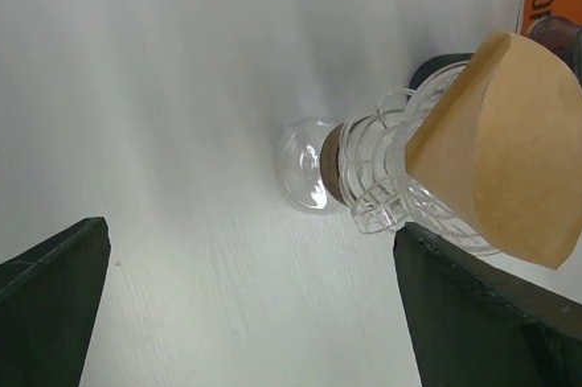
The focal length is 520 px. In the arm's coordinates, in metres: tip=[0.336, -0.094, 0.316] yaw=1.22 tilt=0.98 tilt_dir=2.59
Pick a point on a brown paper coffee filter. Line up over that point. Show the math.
Brown paper coffee filter: pixel (507, 145)
Spot straight below the gripper: (153, 218)
Error right in the image ≈ 0.141 m
Error up in the image ≈ 0.038 m
Image right, in the arm's axes = (cos(yaw), sin(yaw)) = (cos(1.22), sin(1.22)) = (0.344, 0.939)
Image up, in the arm's axes = (-sin(yaw), cos(yaw)) = (-0.939, 0.344)
Move = error right × image right + error up × image up = 0.141 × (0.344, 0.939) + 0.038 × (-0.939, 0.344) = (0.013, 0.145) m
Goal = tip + move = (0.336, -0.094) + (0.013, 0.145) = (0.349, 0.051) m
Distance to move = √(0.013² + 0.145²) = 0.146 m
Already lined up (within 0.02 m)? 0.146 ≥ 0.02, so no
